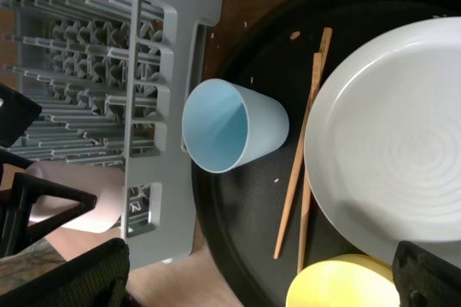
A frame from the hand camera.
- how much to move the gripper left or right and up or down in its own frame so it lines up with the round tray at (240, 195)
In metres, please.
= 0.025 to the left, 0.113 down
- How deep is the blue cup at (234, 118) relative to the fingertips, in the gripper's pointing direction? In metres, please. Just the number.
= 0.191
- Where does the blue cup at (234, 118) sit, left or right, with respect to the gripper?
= left
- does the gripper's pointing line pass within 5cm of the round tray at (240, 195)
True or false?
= false
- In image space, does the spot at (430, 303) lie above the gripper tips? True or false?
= false
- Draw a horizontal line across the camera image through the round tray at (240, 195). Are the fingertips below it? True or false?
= true
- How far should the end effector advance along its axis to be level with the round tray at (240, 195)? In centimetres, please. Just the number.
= 20.8
